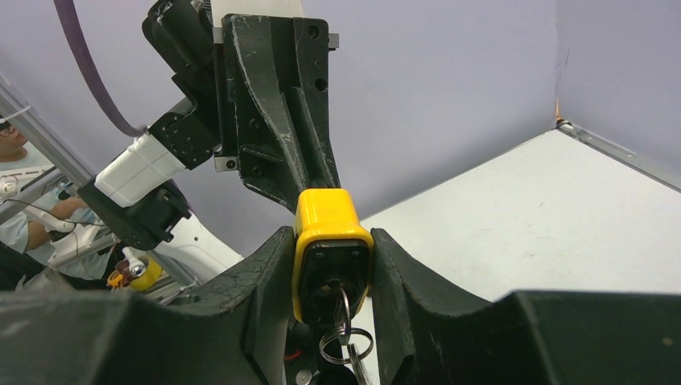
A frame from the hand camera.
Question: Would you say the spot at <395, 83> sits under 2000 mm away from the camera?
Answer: yep

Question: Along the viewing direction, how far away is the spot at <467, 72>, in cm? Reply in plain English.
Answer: Looking through the camera, the spot at <467, 72> is about 78.0 cm away.

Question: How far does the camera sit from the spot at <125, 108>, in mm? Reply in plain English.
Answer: From the lens, the spot at <125, 108> is about 646 mm away.

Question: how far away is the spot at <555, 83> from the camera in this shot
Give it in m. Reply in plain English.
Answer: The spot at <555, 83> lies at roughly 0.851 m from the camera.

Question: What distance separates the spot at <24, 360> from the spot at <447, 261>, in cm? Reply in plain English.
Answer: distance from the spot at <24, 360> to the spot at <447, 261> is roughly 72.0 cm

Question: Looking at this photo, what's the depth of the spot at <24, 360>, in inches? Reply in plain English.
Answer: The distance between the lens and the spot at <24, 360> is 1.2 in.

